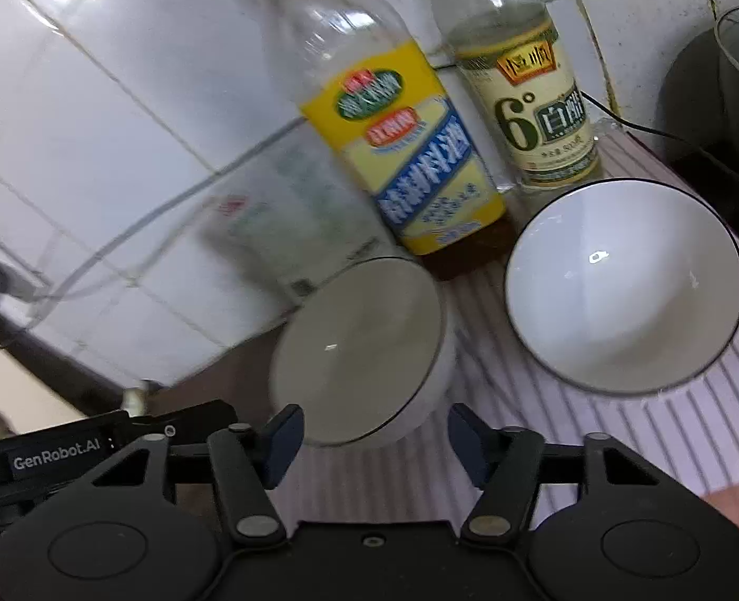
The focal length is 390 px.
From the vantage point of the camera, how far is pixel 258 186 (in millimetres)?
270

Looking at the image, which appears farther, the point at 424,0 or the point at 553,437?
the point at 424,0

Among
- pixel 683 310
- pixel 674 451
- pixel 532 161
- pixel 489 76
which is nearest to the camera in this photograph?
pixel 674 451

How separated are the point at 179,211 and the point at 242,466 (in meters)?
0.28

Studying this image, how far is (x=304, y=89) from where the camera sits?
18.7 cm

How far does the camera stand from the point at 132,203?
10.97 inches

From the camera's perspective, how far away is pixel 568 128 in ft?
0.64

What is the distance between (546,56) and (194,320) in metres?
0.38

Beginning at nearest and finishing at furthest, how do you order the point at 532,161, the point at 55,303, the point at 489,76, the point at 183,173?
the point at 489,76 → the point at 532,161 → the point at 183,173 → the point at 55,303

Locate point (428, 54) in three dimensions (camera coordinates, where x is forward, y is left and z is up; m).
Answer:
(0.225, -0.039, 0.167)

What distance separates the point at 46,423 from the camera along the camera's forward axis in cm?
40.7

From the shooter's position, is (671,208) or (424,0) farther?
(424,0)

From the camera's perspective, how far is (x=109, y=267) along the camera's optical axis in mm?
318

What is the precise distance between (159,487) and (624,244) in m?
0.22

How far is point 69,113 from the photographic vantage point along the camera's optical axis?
211 mm

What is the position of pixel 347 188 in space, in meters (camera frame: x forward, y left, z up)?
(0.269, 0.015, 0.079)

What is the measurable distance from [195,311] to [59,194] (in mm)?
184

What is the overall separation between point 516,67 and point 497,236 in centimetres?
11.3

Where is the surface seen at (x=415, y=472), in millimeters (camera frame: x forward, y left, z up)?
(206, -26, -97)

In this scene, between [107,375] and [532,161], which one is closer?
[532,161]

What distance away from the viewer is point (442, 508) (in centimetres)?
18.4

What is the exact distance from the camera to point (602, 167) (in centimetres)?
22.5

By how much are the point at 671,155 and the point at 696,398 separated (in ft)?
0.83
